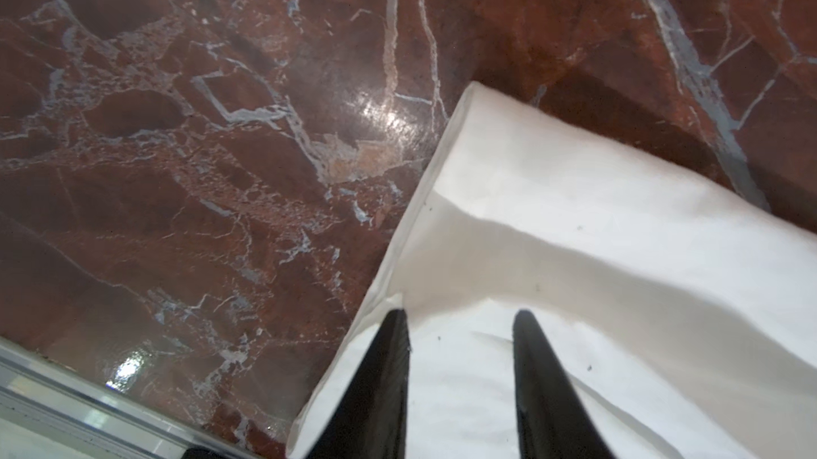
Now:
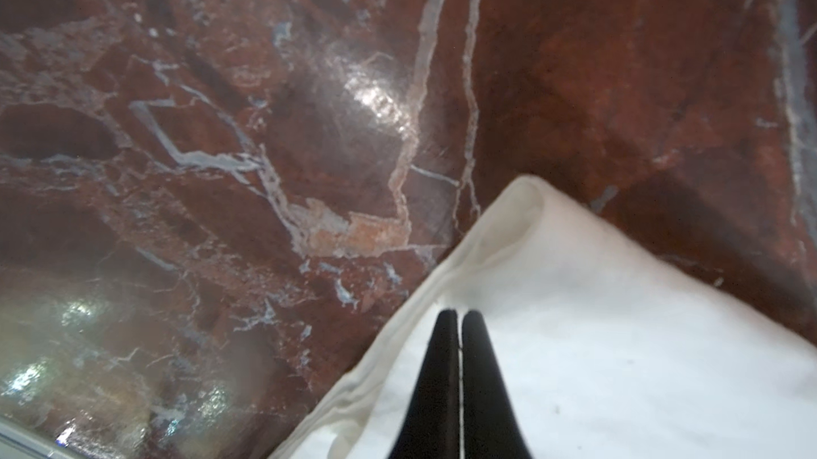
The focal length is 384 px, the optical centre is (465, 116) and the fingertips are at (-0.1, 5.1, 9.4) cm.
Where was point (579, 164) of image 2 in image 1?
[515, 71]
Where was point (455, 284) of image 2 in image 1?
[436, 186]
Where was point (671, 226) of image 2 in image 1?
[592, 111]
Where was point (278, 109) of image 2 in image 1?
[295, 65]
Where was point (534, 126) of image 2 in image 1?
[477, 47]
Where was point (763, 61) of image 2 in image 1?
out of view
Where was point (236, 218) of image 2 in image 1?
[274, 160]
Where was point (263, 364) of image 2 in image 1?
[305, 292]
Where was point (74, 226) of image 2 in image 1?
[154, 189]
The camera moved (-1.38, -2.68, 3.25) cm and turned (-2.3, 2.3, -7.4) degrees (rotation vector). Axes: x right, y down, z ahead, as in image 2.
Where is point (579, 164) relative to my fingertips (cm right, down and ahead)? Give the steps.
Match in image 1: (515, 71)
Lens distortion: small
With the camera's turn undone = (515, 71) rotated by (2.3, -2.3, 7.4) degrees = (506, 61)
Shift in y = 61 - 164 = -103 px
Pixels from centre = 61 - 116 = -55 px
Depth = (focal length × move down - pixels from centre × move ahead) / shift = (384 × (-2.68) - (-55) × 3.25) / (-103) = (-1029.12 - (-178.75)) / (-103) = -850.37 / (-103) = 8.3 cm
Right of the camera = (x - centre x) × depth / focal length = (579 - 465) × 8.3 / 384 = 2.5 cm
Down from the camera = (y - centre y) × depth / focal length = (164 - 116) × 8.3 / 384 = 1.0 cm
Offset = (right, down, depth) - fingertips = (2.5, 1.0, 8.3) - (-0.1, 5.1, 9.4) = (2.6, -4.1, -1.1) cm
If I closed now, would that point be between the fingertips? no
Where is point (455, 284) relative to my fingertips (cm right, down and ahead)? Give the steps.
Match in image 1: (436, 186)
Lens distortion: small
With the camera's turn undone = (436, 186) rotated by (2.3, -2.3, 7.4) degrees = (413, 165)
Shift in y = 165 - 284 = -119 px
Pixels from centre = 165 - 116 = 49 px
Depth = (focal length × move down - pixels from centre × move ahead) / shift = (384 × (-2.68) - 49 × 3.25) / (-119) = (-1029.12 - 159.25) / (-119) = -1188.37 / (-119) = 10.0 cm
Right of the camera ≈ -0.3 cm
Down from the camera ≈ 4.1 cm
Offset = (right, down, depth) - fingertips = (-0.3, 4.1, 10.0) - (-0.1, 5.1, 9.4) = (-0.2, -1.0, 0.6) cm
If I closed now, would that point be between the fingertips? maybe
